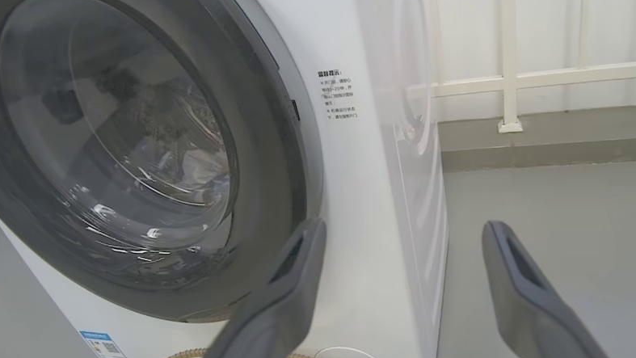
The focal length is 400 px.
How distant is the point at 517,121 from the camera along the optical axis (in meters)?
1.078

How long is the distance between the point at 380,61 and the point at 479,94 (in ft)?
2.890

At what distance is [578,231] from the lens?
30.55 inches

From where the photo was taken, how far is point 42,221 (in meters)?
0.559

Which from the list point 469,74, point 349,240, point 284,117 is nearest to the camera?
point 284,117

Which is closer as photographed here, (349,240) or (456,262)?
(349,240)

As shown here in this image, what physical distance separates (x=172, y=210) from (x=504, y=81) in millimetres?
904

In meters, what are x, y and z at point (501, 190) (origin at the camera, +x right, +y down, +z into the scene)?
(0.491, 0.033, 0.991)

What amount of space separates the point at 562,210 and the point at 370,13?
2.512ft

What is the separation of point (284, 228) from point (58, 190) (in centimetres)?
33.6

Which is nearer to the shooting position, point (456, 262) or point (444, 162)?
point (456, 262)

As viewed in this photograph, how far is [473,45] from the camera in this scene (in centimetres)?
105.7

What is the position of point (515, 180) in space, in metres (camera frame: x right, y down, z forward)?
(0.547, 0.007, 1.015)

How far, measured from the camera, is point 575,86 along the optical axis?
106.5cm

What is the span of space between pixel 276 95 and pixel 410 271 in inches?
10.04

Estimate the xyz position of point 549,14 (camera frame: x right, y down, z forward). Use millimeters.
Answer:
(623, -446, 959)

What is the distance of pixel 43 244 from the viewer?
1.868 feet

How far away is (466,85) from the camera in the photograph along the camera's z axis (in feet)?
3.510

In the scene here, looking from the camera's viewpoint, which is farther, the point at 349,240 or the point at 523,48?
the point at 523,48

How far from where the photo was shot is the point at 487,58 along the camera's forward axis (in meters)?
1.058

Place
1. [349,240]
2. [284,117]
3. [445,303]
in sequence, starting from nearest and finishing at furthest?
[284,117]
[349,240]
[445,303]

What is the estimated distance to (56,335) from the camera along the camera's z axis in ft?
3.168

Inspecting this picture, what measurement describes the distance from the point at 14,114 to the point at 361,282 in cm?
46.1
